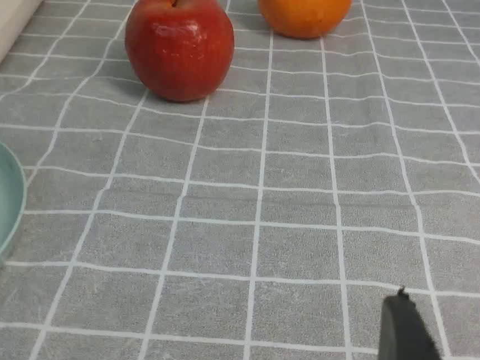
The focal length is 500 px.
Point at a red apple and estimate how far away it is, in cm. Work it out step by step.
Position in the image: (178, 29)
Opposite edges: (126, 50), (233, 50)
Span in pixels = 233 - 126 = 107 px
Actual span ≈ 7.7 cm
Depth = focal length · actual span / span in pixels = 500 · 7.7 / 107 = 36.0 cm
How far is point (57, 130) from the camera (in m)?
0.35
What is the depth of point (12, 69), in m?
0.42
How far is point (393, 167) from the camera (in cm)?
34.4
